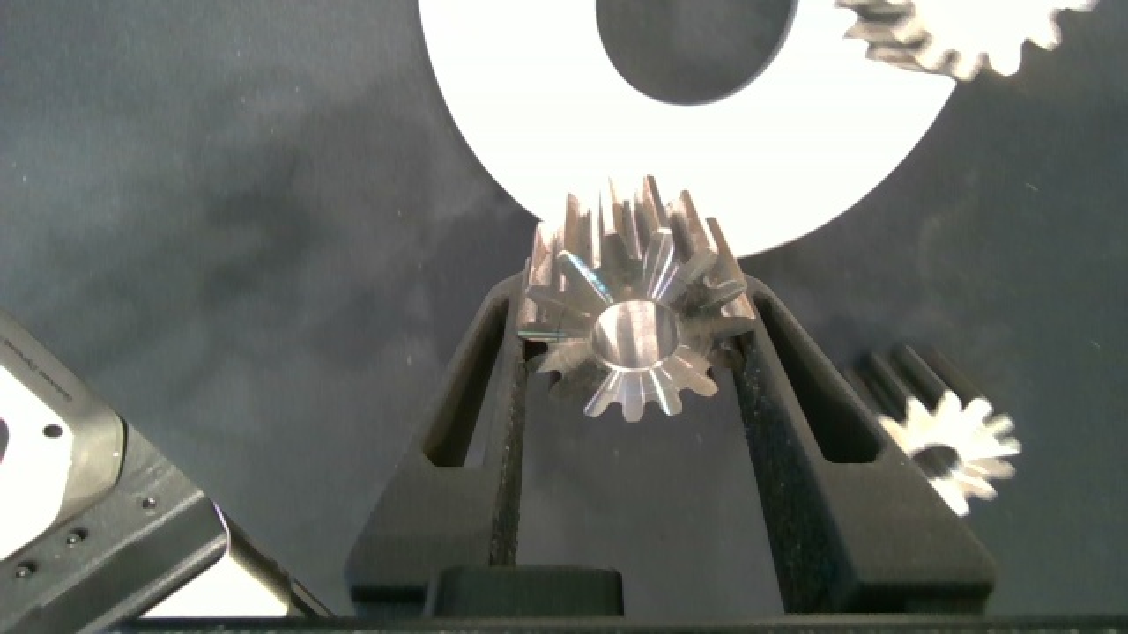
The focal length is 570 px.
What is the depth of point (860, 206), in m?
0.16
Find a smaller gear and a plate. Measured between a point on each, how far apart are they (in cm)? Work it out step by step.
Smaller gear: pixel (628, 321), depth ≈ 10.2 cm
Plate: pixel (527, 143), depth ≈ 15.6 cm
Offset across the image ≈ 5.3 cm
Depth offset = 15.6 − 10.2 = 5.4 cm
Straight-line distance = √(offset across the image² + depth offset²) = √(5.3² + 5.4²) = 7.6 cm
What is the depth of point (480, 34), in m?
0.14
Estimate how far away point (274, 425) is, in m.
0.21
